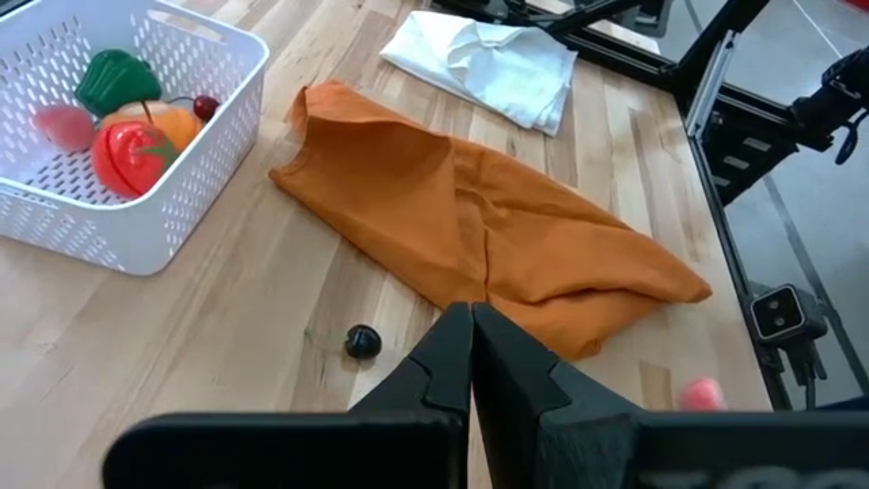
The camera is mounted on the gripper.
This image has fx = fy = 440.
Lining up the fingers on the orange oval toy fruit at column 173, row 120 means moving them 21.4 cm left and 3.4 cm up.
Lining up the fingers on the red toy tomato at column 133, row 154 means moving them 21.9 cm left and 1.4 cm up.
The gap from the gripper tips to the small white perforated plastic tub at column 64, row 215 is around 24.9 cm.
As far as I can tell, the red toy tomato at column 133, row 154 is 29.8 cm from the camera.
